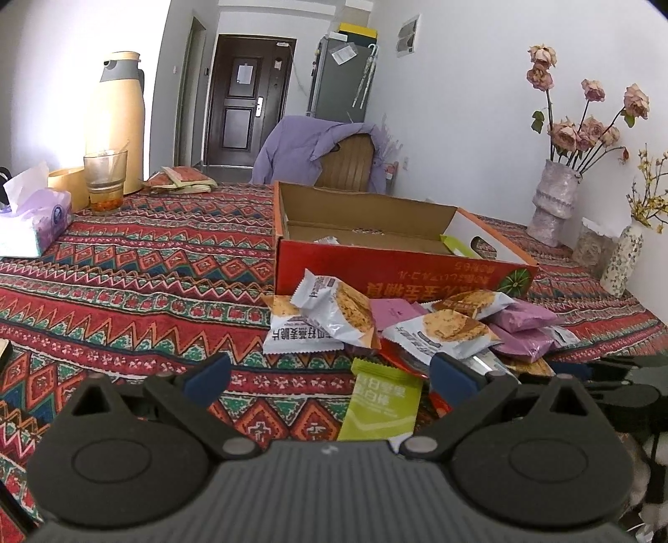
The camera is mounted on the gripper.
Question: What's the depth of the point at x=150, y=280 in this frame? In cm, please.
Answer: About 29.8 centimetres.

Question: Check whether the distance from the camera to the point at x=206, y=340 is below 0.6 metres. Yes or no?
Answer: Yes.

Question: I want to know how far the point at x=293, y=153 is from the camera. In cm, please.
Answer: 120.5 centimetres from the camera.

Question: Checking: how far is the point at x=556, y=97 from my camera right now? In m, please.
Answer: It's about 0.737 metres away.

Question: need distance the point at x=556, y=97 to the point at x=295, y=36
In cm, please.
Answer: About 428.3 centimetres apart.

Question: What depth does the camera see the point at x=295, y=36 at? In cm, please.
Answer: 357.4 centimetres or so.

